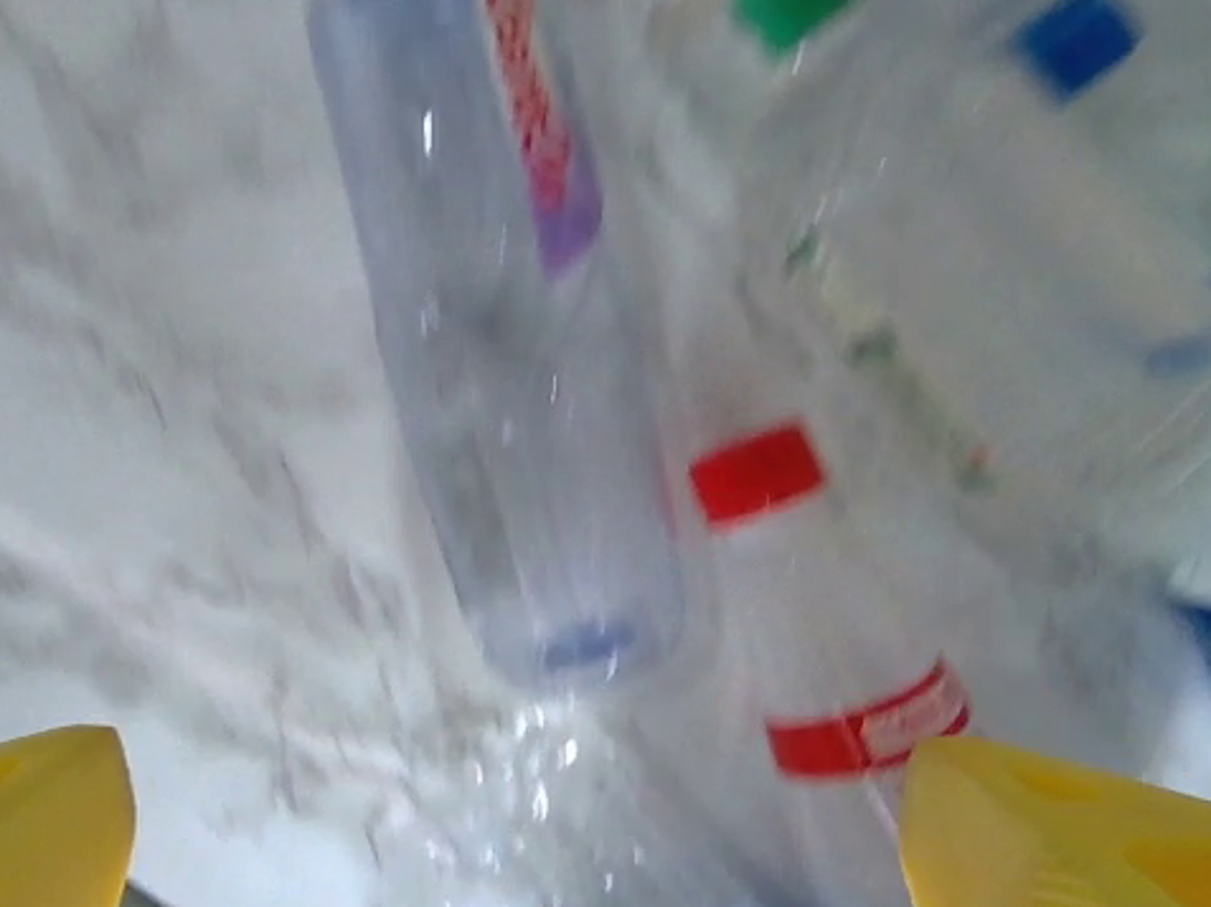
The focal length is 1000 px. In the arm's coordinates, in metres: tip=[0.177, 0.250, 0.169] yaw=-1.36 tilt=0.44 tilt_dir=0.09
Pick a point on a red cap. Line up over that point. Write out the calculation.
Red cap: pixel (770, 468)
Spot straight below the gripper: (487, 551)
Offset right in the image ≈ 0.065 m
Offset up in the image ≈ 0.021 m
Image right, in the arm's axes = (cos(yaw), sin(yaw)) = (cos(-1.36), sin(-1.36)) = (0.209, -0.978)
Image up, in the arm's axes = (-sin(yaw), cos(yaw)) = (0.978, 0.209)
Move = offset right * image right + offset up * image up = 0.065 * (0.209, -0.978) + 0.021 * (0.978, 0.209) = (0.034, -0.059) m
Target = tip + move = (0.177, 0.250) + (0.034, -0.059) = (0.211, 0.191) m
Distance to move = sqrt(0.034^2 + (-0.059)^2) = 0.068 m
Lined up before the move (within 0.02 m)? 0.068 >= 0.02, so no
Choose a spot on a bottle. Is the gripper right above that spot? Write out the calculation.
Bottle: pixel (509, 341)
Spot straight below the gripper: (487, 551)
Offset right in the image ≈ 0.005 m
Offset up in the image ≈ 0.050 m
Image right, in the arm's axes = (cos(yaw), sin(yaw)) = (cos(-1.36), sin(-1.36)) = (0.209, -0.978)
Image up, in the arm's axes = (-sin(yaw), cos(yaw)) = (0.978, 0.209)
Move = offset right * image right + offset up * image up = 0.005 * (0.209, -0.978) + 0.050 * (0.978, 0.209) = (0.050, 0.006) m
Target = tip + move = (0.177, 0.250) + (0.050, 0.006) = (0.227, 0.256) m
Distance to move = sqrt(0.050^2 + 0.006^2) = 0.050 m
Lined up (within 0.02 m)? 0.050 >= 0.02, so no
